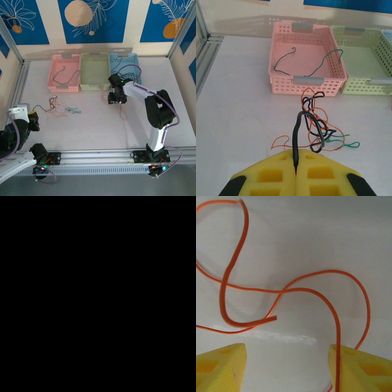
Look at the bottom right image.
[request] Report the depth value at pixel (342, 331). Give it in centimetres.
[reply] It's 11.9 centimetres away.
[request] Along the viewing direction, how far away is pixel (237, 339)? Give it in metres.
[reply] About 0.126 metres.
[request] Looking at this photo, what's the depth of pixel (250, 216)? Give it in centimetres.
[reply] It's 9.9 centimetres away.
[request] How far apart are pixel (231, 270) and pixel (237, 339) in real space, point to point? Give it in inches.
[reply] My estimate is 2.2 inches.
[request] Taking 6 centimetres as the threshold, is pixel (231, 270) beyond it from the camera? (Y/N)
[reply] Y
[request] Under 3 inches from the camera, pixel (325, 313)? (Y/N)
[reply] N
